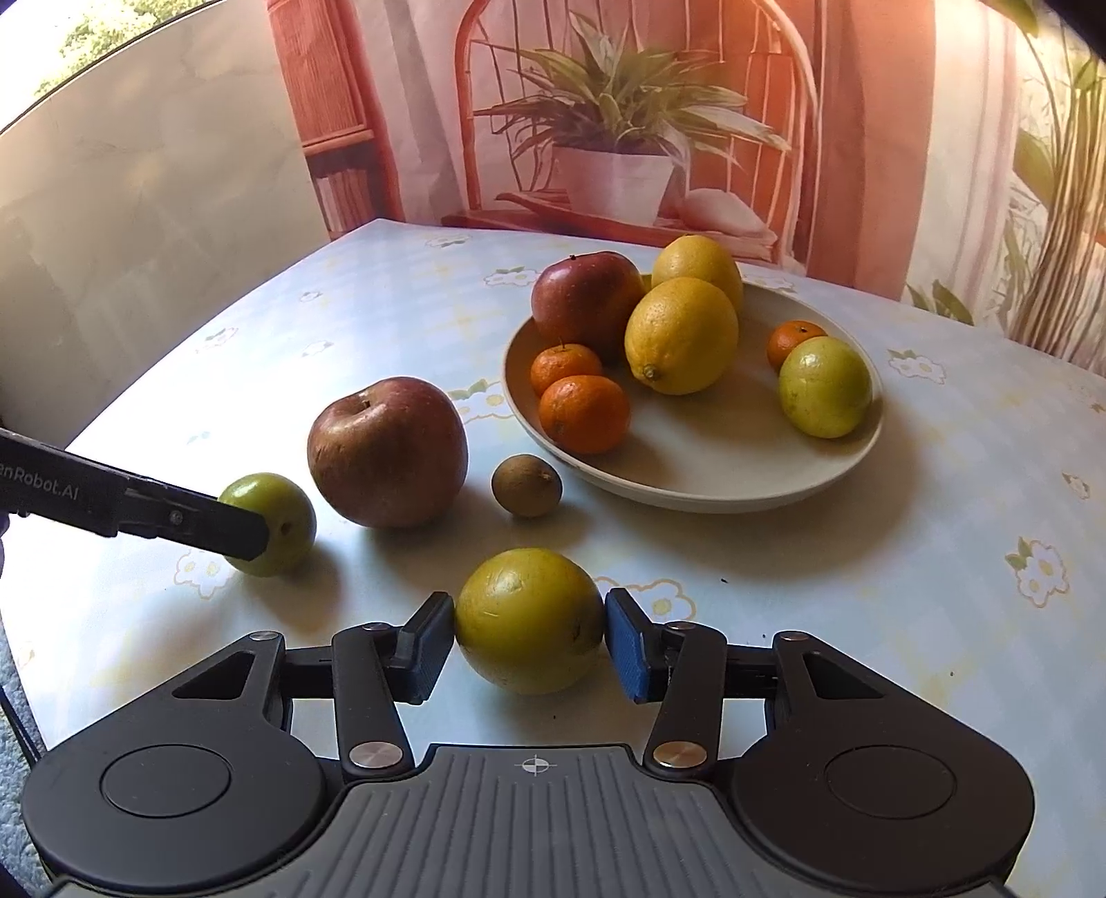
The red apple @ (389, 447) has a width of 63 mm.
Of the cream plate @ (719, 450) and the green fruit @ (274, 497), the one with the larger depth is the cream plate.
